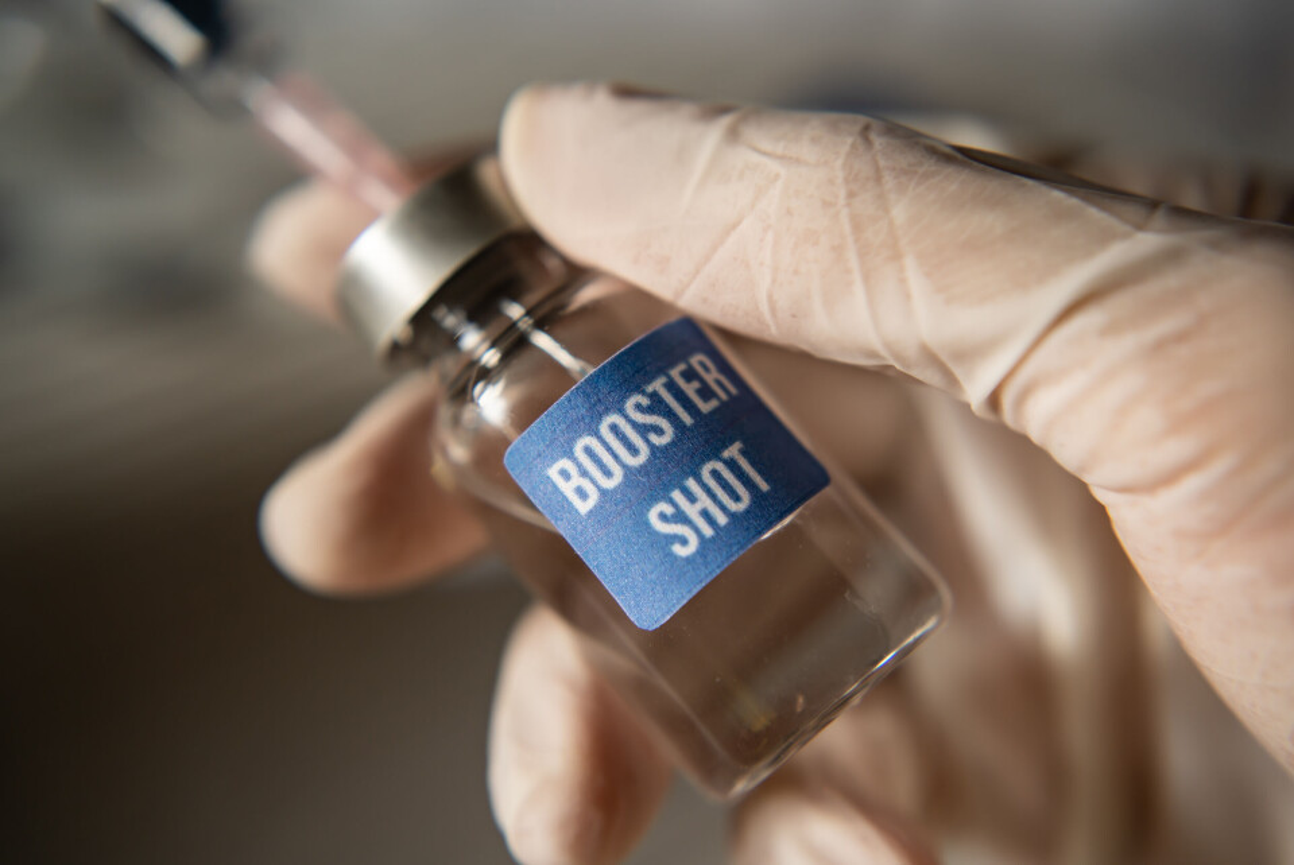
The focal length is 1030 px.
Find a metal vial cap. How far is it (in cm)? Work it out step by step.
Position in the image: (423, 251)
Edge pixels: (348, 321), (499, 173)
Size in pixels = √((499 - 348)² + (321 - 173)²) = 211 px
Physical size ≈ 1.8 cm
Distance = focal length × physical size / size in pixels = 1030 × 1.8 / 211 = 8.8 cm
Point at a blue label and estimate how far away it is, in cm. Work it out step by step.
Position in the image: (663, 469)
Edge pixels: (537, 507), (790, 434)
Size in pixels = √((790 - 537)² + (507 - 434)²) = 263 px
Physical size ≈ 2.0 cm
Distance = focal length × physical size / size in pixels = 1030 × 2.0 / 263 = 7.8 cm
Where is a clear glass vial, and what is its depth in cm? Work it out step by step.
Position in the image: (512, 377)
Edge pixels: (383, 221), (830, 717)
Size in pixels = √((830 - 383)² + (717 - 221)²) = 668 px
Physical size ≈ 5.6 cm
Distance = focal length × physical size / size in pixels = 1030 × 5.6 / 668 = 8.6 cm
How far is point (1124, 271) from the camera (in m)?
0.075
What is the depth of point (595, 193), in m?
0.093
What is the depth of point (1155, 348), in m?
0.075
